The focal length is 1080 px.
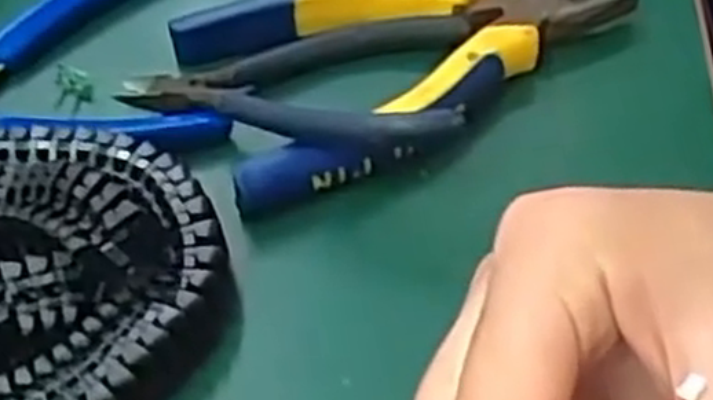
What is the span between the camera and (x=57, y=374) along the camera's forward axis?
10.93 inches

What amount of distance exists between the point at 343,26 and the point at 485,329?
0.201 m

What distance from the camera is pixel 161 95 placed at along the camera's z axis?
1.172 feet

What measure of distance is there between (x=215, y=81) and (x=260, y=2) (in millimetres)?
34

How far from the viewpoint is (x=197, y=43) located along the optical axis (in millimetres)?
377

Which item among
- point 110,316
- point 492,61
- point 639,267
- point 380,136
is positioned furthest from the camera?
point 492,61

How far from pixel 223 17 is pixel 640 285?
0.217m

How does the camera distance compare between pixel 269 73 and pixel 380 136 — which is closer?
pixel 380 136

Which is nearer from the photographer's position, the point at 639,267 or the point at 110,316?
the point at 639,267

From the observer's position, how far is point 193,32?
37.3 cm

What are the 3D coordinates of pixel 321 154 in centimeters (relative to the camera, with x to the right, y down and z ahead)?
(-1.1, -1.4, 33.0)

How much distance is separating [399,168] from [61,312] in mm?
113

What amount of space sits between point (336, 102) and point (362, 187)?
5.1 centimetres

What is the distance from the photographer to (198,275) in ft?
0.969

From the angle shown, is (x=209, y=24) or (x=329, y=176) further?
(x=209, y=24)

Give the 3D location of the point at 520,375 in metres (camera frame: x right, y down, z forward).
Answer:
(0.028, 0.031, 0.188)

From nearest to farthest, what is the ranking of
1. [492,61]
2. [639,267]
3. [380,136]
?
[639,267] < [380,136] < [492,61]

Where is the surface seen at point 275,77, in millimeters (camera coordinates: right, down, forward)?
(-27, -42, 371)

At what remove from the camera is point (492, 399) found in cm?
18.7

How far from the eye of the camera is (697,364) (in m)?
0.190

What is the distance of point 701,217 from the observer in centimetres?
20.9

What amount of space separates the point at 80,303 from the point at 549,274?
0.479 feet

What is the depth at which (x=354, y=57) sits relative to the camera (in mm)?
377
